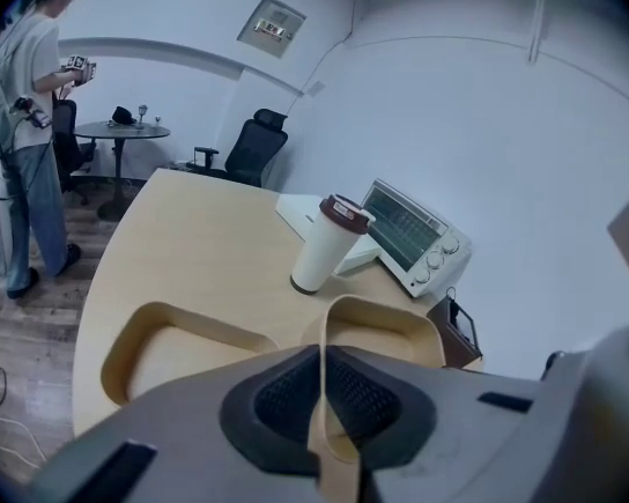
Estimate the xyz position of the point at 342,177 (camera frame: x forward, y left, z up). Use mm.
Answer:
(1177, -199, 527)

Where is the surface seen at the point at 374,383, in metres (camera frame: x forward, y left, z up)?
(0.063, -0.026, -0.058)

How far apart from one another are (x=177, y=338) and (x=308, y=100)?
2.273 meters

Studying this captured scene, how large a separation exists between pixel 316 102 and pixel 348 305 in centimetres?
208.9

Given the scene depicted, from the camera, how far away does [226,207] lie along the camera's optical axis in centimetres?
46.5

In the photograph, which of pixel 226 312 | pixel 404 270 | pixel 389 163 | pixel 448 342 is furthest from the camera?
pixel 389 163

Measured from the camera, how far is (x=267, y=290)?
30.8 cm

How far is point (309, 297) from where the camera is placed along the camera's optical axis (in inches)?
13.48

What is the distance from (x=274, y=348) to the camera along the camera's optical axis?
17.3 cm

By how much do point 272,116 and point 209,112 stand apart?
657 millimetres

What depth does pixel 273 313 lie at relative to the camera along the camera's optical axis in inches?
10.83

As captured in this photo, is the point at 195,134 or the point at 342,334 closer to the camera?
the point at 342,334

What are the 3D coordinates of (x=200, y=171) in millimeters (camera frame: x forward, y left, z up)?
(1423, 1085, 767)

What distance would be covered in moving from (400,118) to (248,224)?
104.5 cm

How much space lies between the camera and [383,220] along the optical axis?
62.1cm

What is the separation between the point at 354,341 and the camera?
0.147 metres

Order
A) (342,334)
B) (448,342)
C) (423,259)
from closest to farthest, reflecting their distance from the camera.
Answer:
(342,334), (448,342), (423,259)

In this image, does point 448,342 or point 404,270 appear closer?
point 448,342

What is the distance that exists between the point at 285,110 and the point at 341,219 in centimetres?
204.3

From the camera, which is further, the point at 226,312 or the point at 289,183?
the point at 289,183

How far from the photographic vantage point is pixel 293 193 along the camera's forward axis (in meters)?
1.713

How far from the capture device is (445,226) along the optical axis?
435 millimetres

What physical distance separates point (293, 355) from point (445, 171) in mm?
925
